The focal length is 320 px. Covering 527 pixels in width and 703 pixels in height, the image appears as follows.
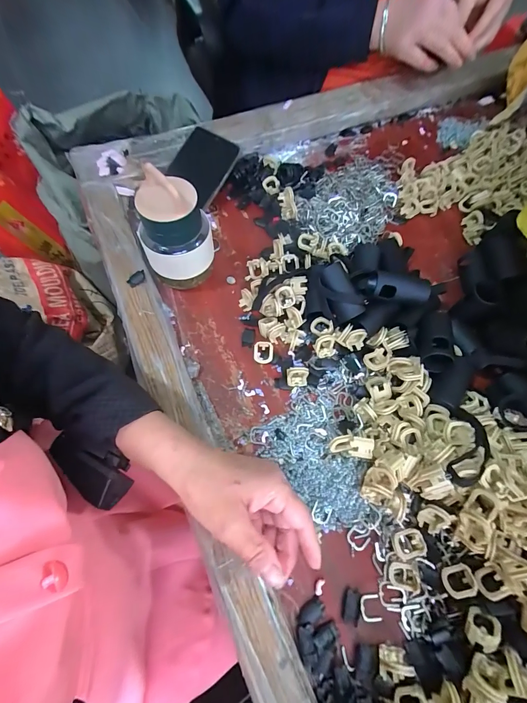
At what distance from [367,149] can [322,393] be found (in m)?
0.412

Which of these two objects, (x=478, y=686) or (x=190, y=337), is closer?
(x=478, y=686)

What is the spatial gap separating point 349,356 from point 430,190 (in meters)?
0.290

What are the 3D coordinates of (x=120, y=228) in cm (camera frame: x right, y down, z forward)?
(-18.6, -16.0, 41.7)

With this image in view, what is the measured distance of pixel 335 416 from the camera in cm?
34.0

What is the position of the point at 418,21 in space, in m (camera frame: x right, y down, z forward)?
(0.204, -0.433, 0.420)

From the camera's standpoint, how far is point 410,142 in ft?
1.704

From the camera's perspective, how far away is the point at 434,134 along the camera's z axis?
0.529 m

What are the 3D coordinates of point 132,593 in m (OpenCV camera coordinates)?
(-0.118, 0.217, 0.288)

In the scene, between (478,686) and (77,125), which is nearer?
(478,686)

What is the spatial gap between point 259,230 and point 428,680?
0.486 meters

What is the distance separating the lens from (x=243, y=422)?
338 mm

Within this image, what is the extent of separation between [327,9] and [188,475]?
68.7 centimetres

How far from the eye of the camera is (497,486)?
27.1cm

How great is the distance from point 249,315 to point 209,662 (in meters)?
0.381

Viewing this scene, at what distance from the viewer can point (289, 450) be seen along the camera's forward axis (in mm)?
322

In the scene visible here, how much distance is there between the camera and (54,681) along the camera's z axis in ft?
0.495

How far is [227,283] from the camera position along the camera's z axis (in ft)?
1.337

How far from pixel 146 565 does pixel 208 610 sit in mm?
106

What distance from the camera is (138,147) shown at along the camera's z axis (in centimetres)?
47.9

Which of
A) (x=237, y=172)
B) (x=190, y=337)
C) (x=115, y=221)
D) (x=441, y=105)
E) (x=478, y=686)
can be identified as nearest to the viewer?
(x=478, y=686)

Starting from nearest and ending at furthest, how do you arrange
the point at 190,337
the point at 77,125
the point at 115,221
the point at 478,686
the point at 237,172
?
1. the point at 478,686
2. the point at 190,337
3. the point at 115,221
4. the point at 237,172
5. the point at 77,125

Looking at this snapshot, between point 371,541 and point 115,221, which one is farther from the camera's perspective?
point 115,221
